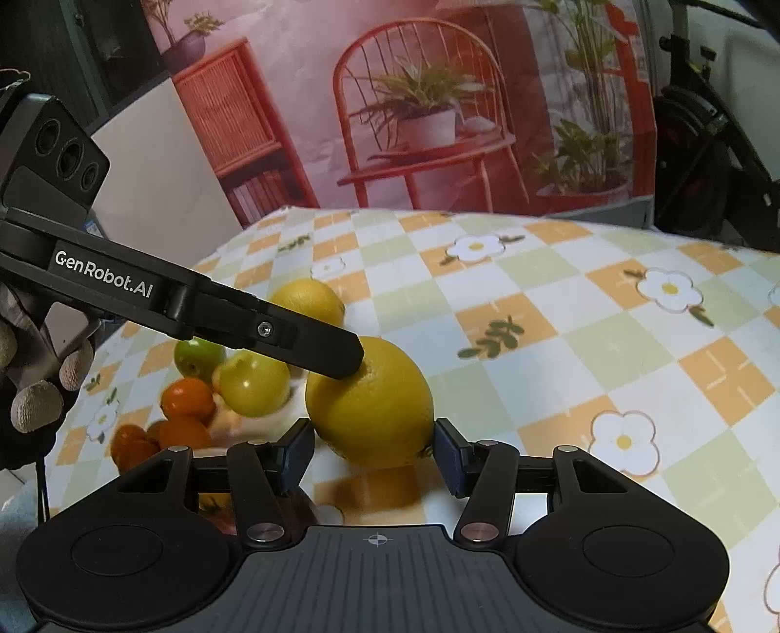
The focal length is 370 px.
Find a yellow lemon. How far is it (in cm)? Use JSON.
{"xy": [375, 416], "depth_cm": 12.9}
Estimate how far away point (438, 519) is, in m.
0.149
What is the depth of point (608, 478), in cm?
6.9
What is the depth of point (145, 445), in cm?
20.6
